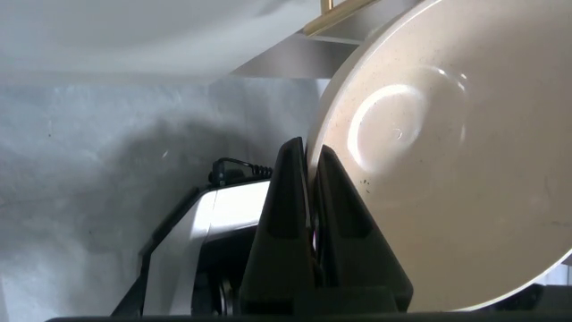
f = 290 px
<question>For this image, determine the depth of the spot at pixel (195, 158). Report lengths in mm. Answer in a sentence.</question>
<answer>From the viewpoint of this photo, the spot at pixel (195, 158) is 769 mm away.</answer>
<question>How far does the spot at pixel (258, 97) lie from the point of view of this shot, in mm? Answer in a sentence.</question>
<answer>The spot at pixel (258, 97) is at a depth of 836 mm.</answer>
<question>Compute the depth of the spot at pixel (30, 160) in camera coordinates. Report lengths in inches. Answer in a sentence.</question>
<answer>The estimated depth of the spot at pixel (30, 160) from the camera is 23.8 in.</answer>
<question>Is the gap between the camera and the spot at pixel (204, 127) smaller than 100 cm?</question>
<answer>Yes</answer>
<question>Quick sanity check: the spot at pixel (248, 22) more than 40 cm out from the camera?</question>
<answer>No</answer>
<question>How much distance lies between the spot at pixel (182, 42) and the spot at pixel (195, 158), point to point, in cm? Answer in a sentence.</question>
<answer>The straight-line distance between the spot at pixel (182, 42) and the spot at pixel (195, 158) is 50.1 cm.</answer>
